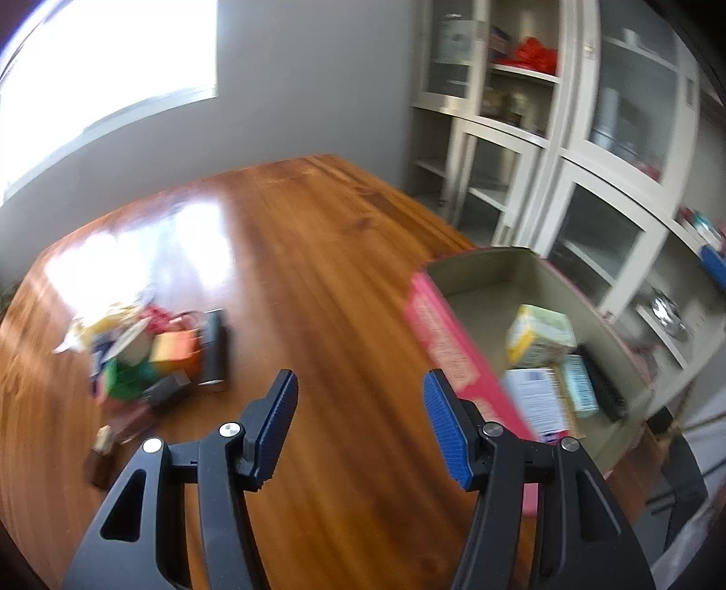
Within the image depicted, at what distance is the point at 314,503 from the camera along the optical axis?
5.98 inches

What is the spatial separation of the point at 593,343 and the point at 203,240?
0.541m

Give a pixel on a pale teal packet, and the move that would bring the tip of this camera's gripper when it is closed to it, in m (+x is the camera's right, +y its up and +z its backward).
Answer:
(578, 385), offset (0.204, -0.041, -0.058)

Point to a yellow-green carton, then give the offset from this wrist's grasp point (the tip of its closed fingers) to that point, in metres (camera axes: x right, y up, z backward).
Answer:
[540,336], offset (0.160, 0.006, -0.075)

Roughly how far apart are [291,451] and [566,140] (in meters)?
1.054

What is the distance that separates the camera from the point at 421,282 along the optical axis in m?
0.237

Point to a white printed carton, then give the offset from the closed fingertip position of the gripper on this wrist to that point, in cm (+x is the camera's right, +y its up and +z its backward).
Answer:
(535,401), offset (14.2, -4.4, -5.0)

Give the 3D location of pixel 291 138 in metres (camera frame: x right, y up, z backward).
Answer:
(-0.303, 0.754, -1.091)

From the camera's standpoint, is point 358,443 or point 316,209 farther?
point 316,209

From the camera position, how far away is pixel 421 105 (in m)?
1.114

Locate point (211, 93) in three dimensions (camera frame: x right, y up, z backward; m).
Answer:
(-0.615, 0.882, -0.796)

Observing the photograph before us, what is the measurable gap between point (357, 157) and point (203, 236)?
1.153m

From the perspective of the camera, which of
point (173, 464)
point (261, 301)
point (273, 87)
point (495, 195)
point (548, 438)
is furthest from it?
point (495, 195)

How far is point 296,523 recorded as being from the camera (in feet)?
0.459

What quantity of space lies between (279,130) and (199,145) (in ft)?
1.195

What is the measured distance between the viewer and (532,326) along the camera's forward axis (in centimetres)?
21.4

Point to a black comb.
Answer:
[603,388]

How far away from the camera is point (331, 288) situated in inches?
12.06

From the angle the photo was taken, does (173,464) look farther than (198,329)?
No

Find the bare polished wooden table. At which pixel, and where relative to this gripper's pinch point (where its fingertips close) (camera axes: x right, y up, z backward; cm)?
[290, 254], offset (-8.8, 9.8, -22.0)

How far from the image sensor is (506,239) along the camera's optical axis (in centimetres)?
101.0

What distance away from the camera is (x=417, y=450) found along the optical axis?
183 mm
